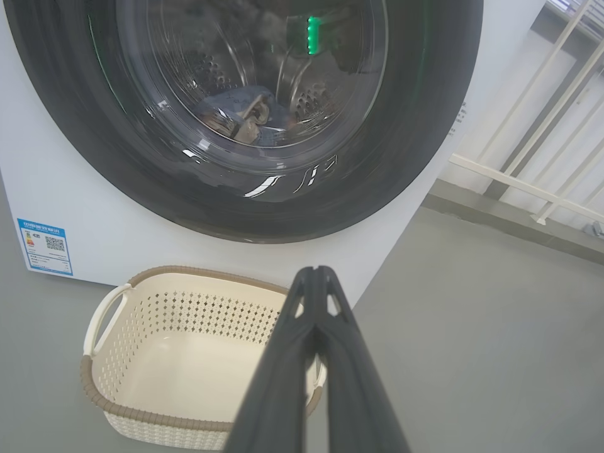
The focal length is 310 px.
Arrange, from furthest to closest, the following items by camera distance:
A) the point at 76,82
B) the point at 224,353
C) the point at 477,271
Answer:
the point at 477,271, the point at 224,353, the point at 76,82

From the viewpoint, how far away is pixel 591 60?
1.254m

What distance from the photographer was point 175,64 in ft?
1.448

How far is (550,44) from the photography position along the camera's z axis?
1230 millimetres

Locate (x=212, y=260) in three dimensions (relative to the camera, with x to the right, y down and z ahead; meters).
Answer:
(-0.152, 0.061, 0.540)

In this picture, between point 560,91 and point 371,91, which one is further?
point 560,91

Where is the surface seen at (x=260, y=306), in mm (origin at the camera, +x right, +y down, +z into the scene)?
(-73, 143, 543)

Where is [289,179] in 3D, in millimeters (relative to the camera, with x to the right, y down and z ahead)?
(-17, -65, 444)

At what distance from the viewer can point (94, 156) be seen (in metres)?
0.396

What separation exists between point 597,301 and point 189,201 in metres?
1.716

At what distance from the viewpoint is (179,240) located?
51.4cm

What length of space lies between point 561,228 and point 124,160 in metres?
2.192

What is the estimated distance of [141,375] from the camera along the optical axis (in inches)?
19.17

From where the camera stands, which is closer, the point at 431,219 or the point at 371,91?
the point at 371,91

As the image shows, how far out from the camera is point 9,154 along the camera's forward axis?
424 mm

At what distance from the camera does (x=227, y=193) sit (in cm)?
43.2

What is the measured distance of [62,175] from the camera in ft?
1.451

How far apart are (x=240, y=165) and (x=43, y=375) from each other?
16.39 inches

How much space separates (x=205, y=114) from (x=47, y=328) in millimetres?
423

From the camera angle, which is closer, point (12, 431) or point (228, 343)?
point (12, 431)

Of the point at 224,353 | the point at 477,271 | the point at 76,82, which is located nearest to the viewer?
the point at 76,82

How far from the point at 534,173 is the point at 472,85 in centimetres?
163.0

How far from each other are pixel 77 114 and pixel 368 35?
0.354 m
